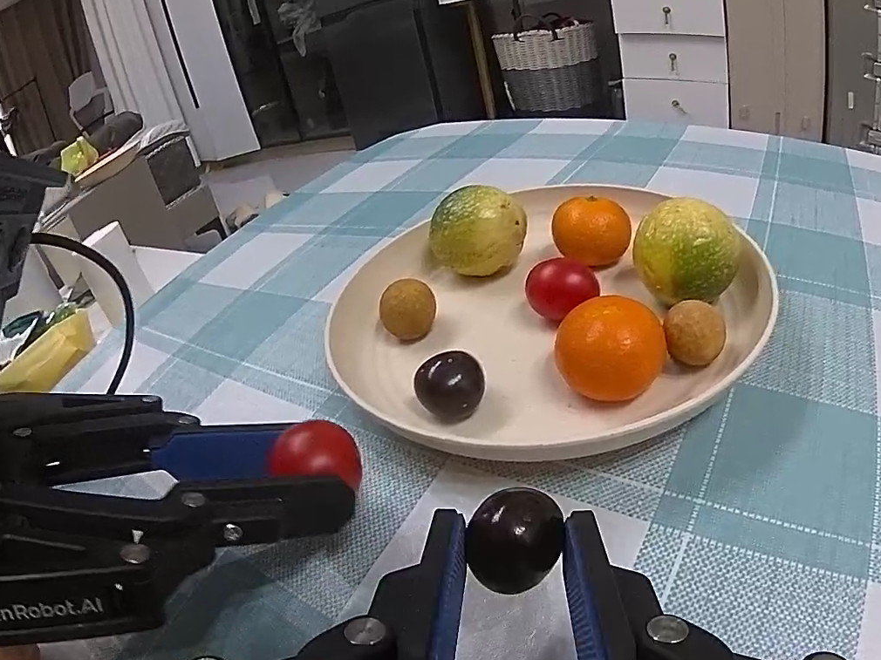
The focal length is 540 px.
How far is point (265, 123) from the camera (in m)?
2.45
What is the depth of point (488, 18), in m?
1.69
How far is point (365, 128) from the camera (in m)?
2.06
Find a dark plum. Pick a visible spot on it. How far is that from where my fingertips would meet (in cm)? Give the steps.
Where the fingertips would meet: at (515, 543), depth ≈ 12.9 cm
Dark plum: at (516, 540), depth ≈ 11.7 cm
Forward = object depth - fingertip depth = 11.7 - 12.9 = -1.2 cm
Right of the fingertips ≈ 0.0 cm
Down from the fingertips ≈ -0.4 cm
Straight-line distance = √(forward² + right² + down²) = √((-1.2)² + 0.0² + (-0.4)²) = 1.3 cm
